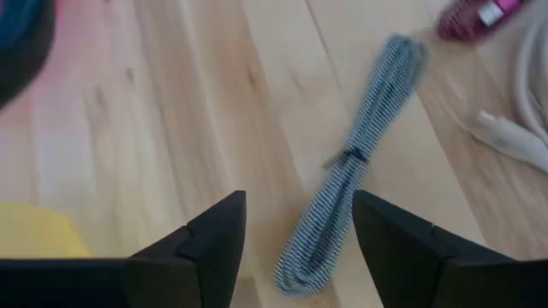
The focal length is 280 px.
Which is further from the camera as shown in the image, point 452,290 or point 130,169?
point 130,169

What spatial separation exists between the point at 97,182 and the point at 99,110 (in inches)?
2.09

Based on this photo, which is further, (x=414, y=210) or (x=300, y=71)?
(x=300, y=71)

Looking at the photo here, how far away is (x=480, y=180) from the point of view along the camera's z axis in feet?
0.53

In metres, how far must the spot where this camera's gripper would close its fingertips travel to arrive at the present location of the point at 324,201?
0.05

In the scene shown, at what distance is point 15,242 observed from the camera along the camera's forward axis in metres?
0.19

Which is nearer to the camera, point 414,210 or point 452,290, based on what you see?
point 452,290

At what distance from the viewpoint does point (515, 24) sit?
175 millimetres

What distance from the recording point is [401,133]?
0.563 feet

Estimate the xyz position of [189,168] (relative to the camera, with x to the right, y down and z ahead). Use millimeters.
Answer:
(-57, 8, 184)

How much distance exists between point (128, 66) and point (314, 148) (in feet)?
0.50

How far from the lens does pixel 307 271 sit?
15.4 centimetres

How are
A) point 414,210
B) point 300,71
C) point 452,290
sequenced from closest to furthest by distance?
point 452,290
point 414,210
point 300,71

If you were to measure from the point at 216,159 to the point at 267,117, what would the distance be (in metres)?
0.04

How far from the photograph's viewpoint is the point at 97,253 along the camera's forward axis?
0.591 feet

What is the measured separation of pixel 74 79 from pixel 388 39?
0.23 m

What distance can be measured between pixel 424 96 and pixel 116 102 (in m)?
0.21

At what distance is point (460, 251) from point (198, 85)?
18.0 centimetres

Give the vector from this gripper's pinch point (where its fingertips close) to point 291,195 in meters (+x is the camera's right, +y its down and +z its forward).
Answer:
(0.000, 0.005, 0.063)

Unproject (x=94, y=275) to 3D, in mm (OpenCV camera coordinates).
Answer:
(-23, 15, 35)

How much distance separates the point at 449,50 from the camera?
0.18 m

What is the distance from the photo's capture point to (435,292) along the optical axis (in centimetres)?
6.0

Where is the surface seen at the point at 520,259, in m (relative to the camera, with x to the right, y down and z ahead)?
(0.134, 0.056, 0.151)

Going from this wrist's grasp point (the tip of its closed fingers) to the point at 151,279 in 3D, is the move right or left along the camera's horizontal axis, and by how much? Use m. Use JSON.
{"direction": "left", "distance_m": 0.029}

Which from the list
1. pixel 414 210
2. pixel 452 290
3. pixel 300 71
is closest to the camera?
pixel 452 290

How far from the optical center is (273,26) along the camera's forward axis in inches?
7.78

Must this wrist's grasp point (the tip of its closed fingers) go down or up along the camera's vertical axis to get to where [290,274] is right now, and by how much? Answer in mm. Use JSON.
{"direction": "down", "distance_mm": 45}
